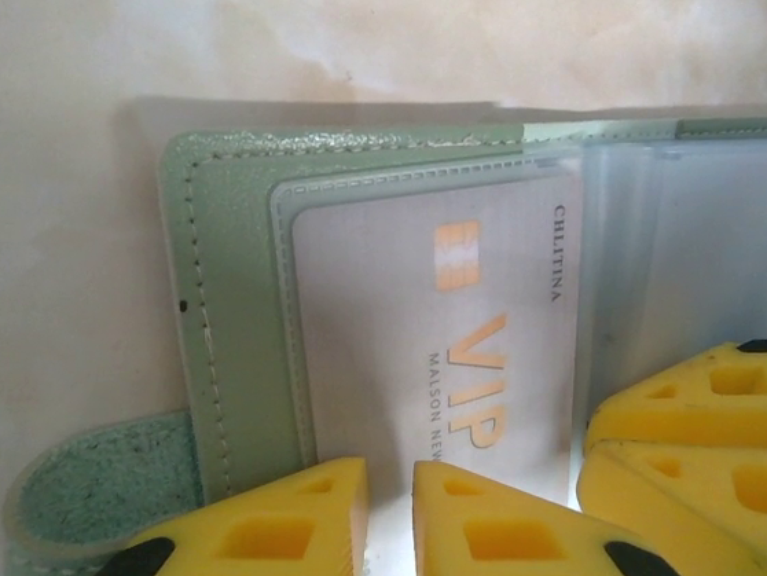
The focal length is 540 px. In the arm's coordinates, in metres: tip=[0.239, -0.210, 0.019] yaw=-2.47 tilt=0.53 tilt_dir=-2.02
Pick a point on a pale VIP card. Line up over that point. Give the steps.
Pale VIP card: pixel (422, 352)
Going straight down, the gripper lands at: (387, 482)
Gap right in the picture ≈ 0.006 m
Gap up in the picture ≈ 0.023 m
Picture right, in the arm's axes = (cos(yaw), sin(yaw)) = (cos(-2.47), sin(-2.47)) = (-0.783, -0.622)
Picture up, in the arm's axes = (-sin(yaw), cos(yaw)) = (0.622, -0.783)
Move = gap right × picture right + gap up × picture up = 0.006 × (-0.783, -0.622) + 0.023 × (0.622, -0.783) = (0.010, -0.022) m
Goal = tip + move = (0.239, -0.210) + (0.010, -0.022) = (0.249, -0.232) m
Length of the move = √(0.010² + (-0.022)²) = 0.024 m
Already lined up (within 0.02 m)? 0.024 ≥ 0.02, so no
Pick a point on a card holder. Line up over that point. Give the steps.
Card holder: pixel (230, 297)
Going straight down, the gripper lands at: (387, 482)
Gap right in the picture ≈ -0.025 m
Gap up in the picture ≈ 0.036 m
Picture right, in the arm's axes = (cos(yaw), sin(yaw)) = (cos(-2.47), sin(-2.47)) = (-0.783, -0.622)
Picture up, in the arm's axes = (-sin(yaw), cos(yaw)) = (0.622, -0.783)
Move = gap right × picture right + gap up × picture up = -0.025 × (-0.783, -0.622) + 0.036 × (0.622, -0.783) = (0.042, -0.013) m
Goal = tip + move = (0.239, -0.210) + (0.042, -0.013) = (0.281, -0.223) m
Length of the move = √(0.042² + (-0.013)²) = 0.044 m
Already lined up (within 0.02 m)? 0.044 ≥ 0.02, so no
